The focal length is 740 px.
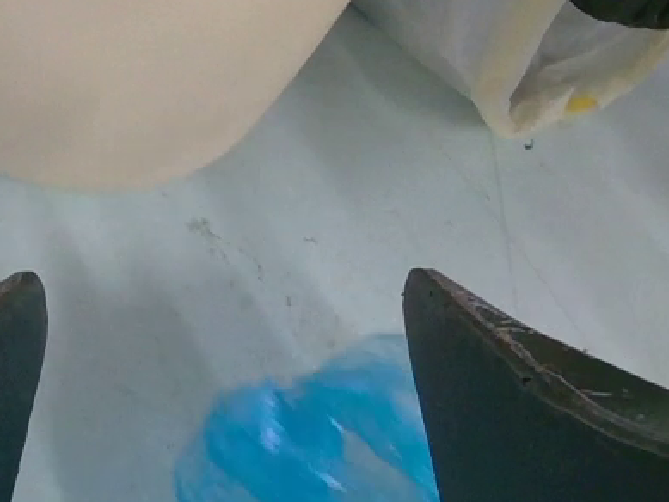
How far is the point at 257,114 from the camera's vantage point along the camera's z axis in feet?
1.072

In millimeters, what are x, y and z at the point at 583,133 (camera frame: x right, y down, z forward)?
(164, -80, 519)

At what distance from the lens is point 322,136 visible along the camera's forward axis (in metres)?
0.404

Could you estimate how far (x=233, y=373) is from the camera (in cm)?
31.2

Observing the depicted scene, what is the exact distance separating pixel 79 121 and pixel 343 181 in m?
0.168

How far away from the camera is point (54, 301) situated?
28.9 cm

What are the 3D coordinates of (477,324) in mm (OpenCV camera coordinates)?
(21, 11, 115)

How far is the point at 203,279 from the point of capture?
1.073 feet

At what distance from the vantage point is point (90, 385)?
28.0cm

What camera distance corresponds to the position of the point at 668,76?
1.986 ft

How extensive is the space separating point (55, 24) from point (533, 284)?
0.297m

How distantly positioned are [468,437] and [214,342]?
21.5 centimetres

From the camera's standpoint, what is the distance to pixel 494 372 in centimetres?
10.2

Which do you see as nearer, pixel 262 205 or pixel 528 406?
pixel 528 406

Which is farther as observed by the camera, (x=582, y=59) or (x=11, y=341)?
(x=582, y=59)

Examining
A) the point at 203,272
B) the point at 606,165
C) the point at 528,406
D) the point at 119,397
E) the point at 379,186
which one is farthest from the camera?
the point at 606,165

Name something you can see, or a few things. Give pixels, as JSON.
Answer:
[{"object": "bag", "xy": [322, 487]}]

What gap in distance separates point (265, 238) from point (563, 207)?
205 mm
